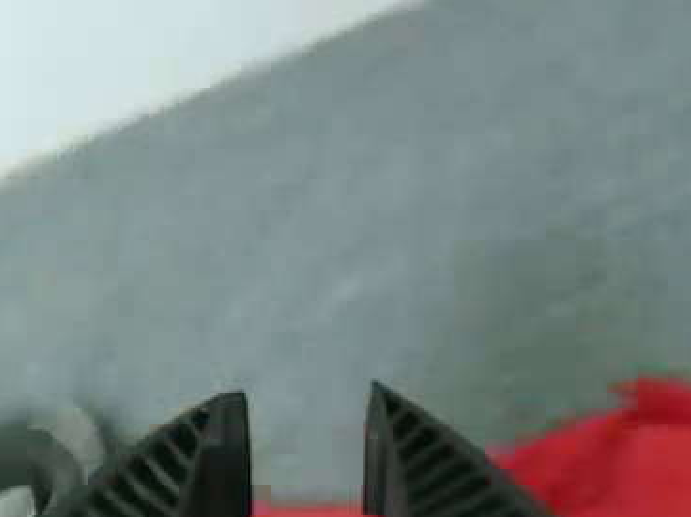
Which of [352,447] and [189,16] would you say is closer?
[352,447]

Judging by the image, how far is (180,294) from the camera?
40.4 centimetres

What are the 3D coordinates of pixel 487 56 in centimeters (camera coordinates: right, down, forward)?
(6.6, -9.4, 41.2)

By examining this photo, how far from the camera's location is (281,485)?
13.70 inches

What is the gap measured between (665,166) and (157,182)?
24.0cm

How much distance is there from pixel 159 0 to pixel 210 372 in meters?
0.221

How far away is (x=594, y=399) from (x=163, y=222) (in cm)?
22.0

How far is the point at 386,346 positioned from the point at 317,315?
0.113ft

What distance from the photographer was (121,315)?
1.337ft

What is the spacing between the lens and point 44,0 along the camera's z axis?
457mm

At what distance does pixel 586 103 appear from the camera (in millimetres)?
385

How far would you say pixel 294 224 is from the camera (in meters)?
0.404

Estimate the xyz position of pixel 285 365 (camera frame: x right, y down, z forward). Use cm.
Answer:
(-2.6, 4.6, 36.9)

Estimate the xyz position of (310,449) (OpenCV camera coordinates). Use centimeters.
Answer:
(-1.4, 7.8, 35.1)

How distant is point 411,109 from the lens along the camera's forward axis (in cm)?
41.3

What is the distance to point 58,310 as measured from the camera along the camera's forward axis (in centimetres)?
41.9

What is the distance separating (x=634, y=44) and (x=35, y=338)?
1.008 ft

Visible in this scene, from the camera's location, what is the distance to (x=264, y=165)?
16.90 inches

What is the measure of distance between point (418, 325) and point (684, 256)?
10.6cm
